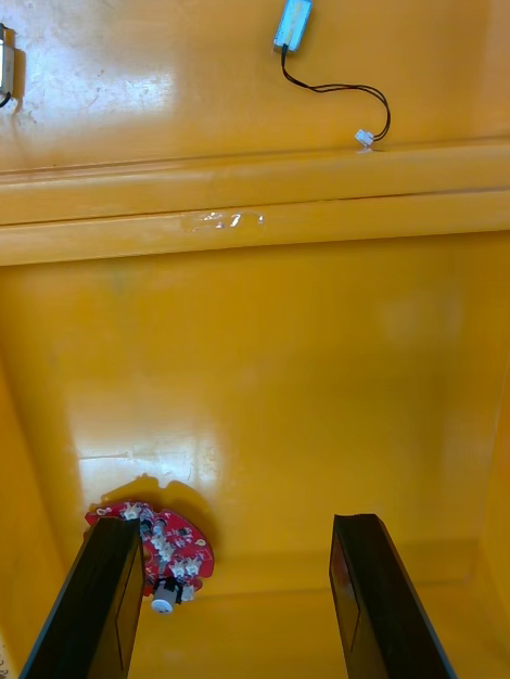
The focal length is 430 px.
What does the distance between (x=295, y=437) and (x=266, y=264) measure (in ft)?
0.371

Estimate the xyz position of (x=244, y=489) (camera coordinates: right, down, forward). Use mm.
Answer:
(-7, 100, 287)

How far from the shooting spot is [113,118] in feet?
0.659

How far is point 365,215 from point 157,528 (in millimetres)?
232

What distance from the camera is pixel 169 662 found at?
0.946 ft

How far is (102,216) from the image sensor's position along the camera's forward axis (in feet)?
0.511

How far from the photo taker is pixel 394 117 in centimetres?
20.6

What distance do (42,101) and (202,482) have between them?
23.5cm

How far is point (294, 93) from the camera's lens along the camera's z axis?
20.0cm

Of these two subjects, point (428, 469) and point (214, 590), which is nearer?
point (428, 469)

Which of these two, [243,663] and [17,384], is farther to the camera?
[243,663]

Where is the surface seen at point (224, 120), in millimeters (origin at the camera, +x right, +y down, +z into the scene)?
(-15, -106, 203)

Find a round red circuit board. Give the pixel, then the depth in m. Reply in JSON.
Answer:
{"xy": [161, 548], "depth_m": 0.283}

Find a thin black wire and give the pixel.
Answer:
[340,87]

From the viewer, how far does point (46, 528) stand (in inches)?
11.38

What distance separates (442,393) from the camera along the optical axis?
0.864 ft

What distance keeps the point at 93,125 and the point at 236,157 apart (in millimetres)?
71

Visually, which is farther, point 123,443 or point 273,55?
point 123,443

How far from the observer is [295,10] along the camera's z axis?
0.180 metres
